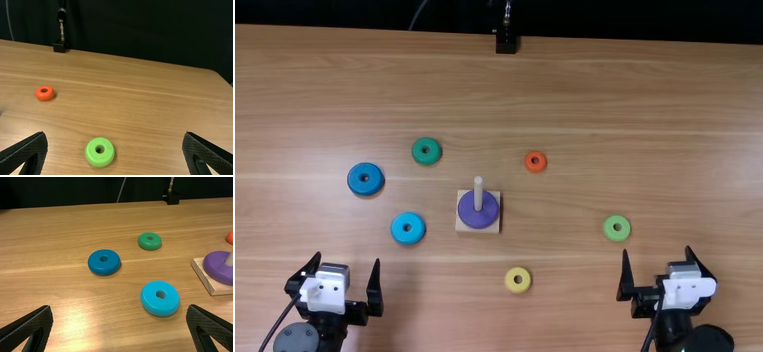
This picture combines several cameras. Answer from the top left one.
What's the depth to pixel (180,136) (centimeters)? Somewhere near 32.4 cm.
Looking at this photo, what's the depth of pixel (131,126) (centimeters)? 32.9 cm or so.
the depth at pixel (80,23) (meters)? It's roughly 0.599 m from the lens.
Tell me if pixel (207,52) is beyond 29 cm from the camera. Yes.
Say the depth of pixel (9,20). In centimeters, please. Roughly 59.3 cm from the viewpoint.
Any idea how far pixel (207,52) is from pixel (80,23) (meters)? approx 0.572 m
